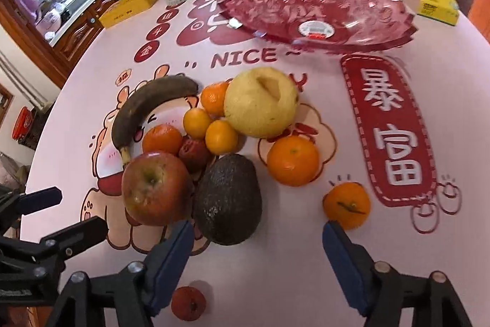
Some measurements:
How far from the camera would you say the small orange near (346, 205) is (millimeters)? around 155 millimeters
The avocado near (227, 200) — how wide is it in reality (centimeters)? around 5.4 centimeters
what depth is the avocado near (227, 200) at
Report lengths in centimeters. around 15.4 centimeters
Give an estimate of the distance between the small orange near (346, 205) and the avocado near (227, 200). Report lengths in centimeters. around 9.0 centimeters
